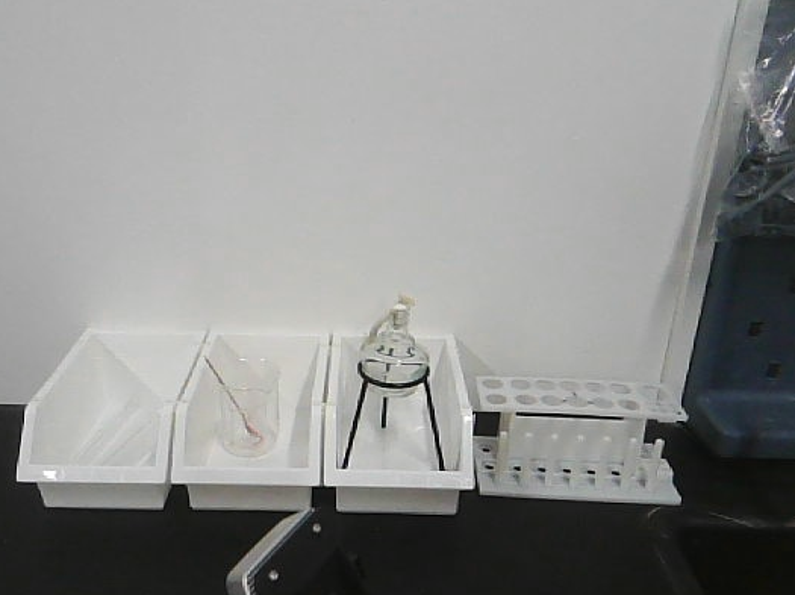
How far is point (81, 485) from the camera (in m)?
0.79
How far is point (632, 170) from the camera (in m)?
0.86
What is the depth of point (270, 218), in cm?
89.3
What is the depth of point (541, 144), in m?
0.84
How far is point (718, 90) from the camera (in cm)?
80.7
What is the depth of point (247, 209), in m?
0.89
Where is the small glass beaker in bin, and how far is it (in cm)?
(252, 386), 96.5 cm
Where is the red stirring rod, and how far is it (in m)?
(255, 432), 0.921 m
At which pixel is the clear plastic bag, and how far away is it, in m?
(779, 186), 0.762 m
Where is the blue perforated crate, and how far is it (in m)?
(756, 388), 0.929 m
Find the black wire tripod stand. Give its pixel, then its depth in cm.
(424, 382), 95.3 cm
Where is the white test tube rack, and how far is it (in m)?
(567, 438), 0.865 m
